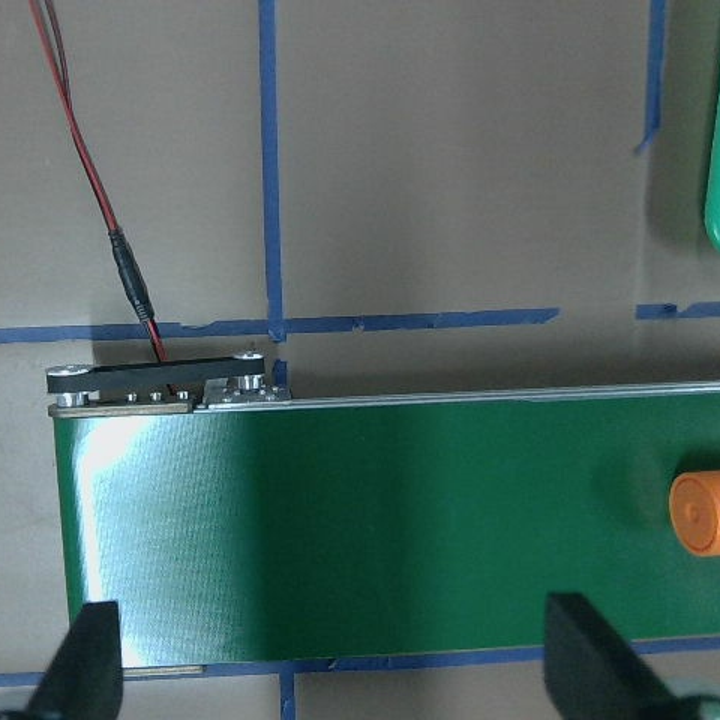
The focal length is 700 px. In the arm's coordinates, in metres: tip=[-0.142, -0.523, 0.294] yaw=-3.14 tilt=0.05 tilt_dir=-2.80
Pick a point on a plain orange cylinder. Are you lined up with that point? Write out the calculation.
Plain orange cylinder: pixel (707, 501)
Going straight down, the gripper lands at: (278, 426)
Gap right in the picture ≈ 0.234 m
Gap up in the picture ≈ -0.044 m
Picture right, in the arm's axes = (cos(yaw), sin(yaw)) = (cos(-3.14), sin(-3.14)) = (-1.000, -0.002)
Picture up, in the arm's axes = (-sin(yaw), cos(yaw)) = (0.002, -1.000)
Move = gap right × picture right + gap up × picture up = 0.234 × (-1.000, -0.002) + (-0.044) × (0.002, -1.000) = (-0.234, 0.044) m
Target = tip + move = (-0.142, -0.523) + (-0.234, 0.044) = (-0.376, -0.479) m
Distance to move = √((-0.234)² + 0.044²) = 0.238 m
Lined up (within 0.02 m)? 0.238 ≥ 0.02, so no
